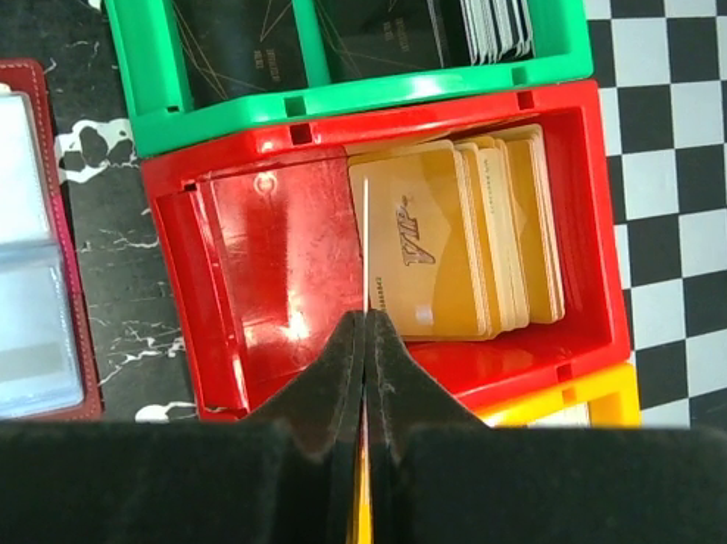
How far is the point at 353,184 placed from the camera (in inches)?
10.86

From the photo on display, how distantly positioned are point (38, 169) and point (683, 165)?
12.64 inches

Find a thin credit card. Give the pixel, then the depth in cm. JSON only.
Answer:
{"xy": [364, 250], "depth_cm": 27.3}

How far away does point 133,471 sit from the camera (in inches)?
1.27

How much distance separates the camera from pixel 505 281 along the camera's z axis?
0.263 m

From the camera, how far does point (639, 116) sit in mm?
303

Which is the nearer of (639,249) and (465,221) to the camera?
(465,221)

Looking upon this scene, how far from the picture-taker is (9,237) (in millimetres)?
235

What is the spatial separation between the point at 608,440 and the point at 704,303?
34.6 cm

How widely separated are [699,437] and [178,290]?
22.0 centimetres

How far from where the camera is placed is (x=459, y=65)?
0.802ft

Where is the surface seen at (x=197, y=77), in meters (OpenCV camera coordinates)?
(-0.074, -0.087, 0.254)

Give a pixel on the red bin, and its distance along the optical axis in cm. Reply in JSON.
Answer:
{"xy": [253, 243], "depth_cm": 26.9}

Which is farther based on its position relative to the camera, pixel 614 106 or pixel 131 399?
pixel 614 106

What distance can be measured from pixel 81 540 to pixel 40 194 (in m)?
0.242

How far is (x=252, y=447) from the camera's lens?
3.3 cm

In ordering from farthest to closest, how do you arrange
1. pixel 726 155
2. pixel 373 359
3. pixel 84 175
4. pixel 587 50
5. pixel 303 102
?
pixel 726 155, pixel 84 175, pixel 587 50, pixel 303 102, pixel 373 359

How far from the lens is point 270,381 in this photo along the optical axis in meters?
0.272

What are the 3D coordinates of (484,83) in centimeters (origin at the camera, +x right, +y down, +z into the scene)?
(4.6, -7.1, 21.3)
